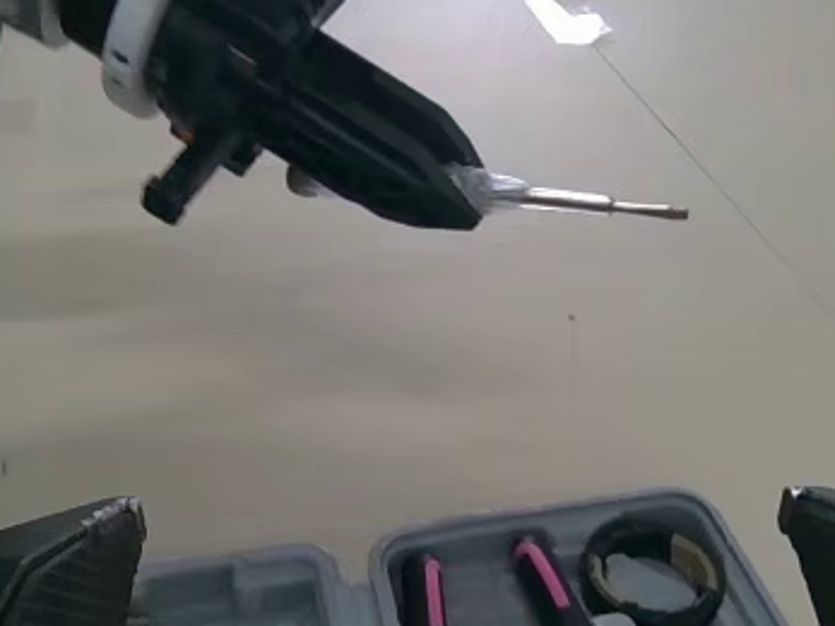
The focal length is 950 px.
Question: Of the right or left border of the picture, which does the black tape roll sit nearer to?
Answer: right

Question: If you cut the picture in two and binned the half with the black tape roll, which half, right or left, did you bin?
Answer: right

